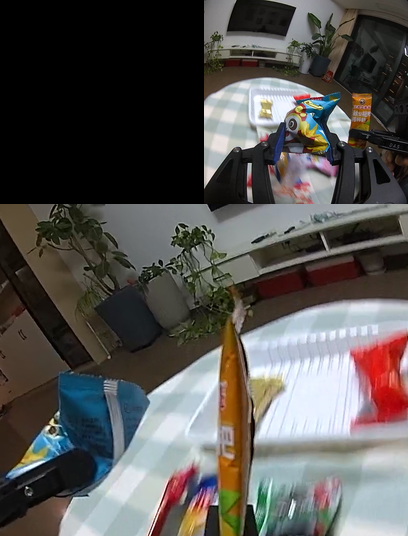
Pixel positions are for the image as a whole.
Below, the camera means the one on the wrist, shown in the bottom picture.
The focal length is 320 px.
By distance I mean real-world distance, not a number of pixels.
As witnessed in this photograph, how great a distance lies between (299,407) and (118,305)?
236.5 cm

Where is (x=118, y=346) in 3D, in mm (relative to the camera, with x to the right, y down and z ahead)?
(-867, -253, 3149)

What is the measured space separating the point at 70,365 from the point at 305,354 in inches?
134.03

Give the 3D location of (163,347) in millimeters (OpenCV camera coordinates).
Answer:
(-309, -179, 2462)

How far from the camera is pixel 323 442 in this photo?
0.893 ft

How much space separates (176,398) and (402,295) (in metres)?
1.466

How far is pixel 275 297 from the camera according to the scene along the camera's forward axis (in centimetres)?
218.1

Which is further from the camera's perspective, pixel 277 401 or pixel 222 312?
pixel 222 312

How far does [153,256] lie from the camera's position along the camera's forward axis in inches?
97.71

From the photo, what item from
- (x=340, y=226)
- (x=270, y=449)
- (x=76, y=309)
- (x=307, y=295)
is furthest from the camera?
(x=76, y=309)

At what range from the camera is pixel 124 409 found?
16.1 centimetres

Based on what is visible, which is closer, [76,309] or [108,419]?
[108,419]

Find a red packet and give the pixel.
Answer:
[382,380]

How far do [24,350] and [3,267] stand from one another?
116.9 centimetres

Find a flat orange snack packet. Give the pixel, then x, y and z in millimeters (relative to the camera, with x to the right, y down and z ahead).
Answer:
[234, 427], at (7, 13, 73)

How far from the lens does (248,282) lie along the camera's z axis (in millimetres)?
2184

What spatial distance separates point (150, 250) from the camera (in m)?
2.464

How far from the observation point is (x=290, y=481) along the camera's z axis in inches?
10.44

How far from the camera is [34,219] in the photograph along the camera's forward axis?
2671mm
